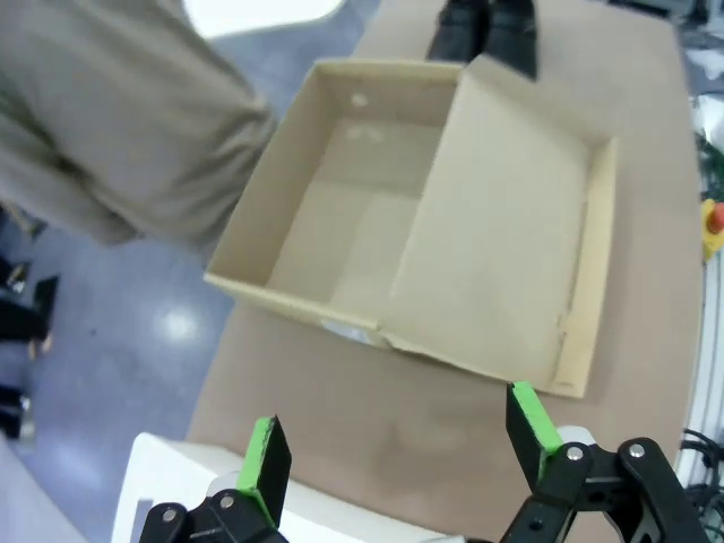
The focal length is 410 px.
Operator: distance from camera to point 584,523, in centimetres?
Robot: About 34 cm
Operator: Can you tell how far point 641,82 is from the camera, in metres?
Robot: About 0.50 m
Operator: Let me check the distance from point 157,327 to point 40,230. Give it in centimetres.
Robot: About 183 cm
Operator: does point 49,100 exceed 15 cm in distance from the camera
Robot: Yes
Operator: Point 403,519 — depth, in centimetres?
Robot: About 40 cm
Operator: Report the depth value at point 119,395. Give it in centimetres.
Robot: About 176 cm
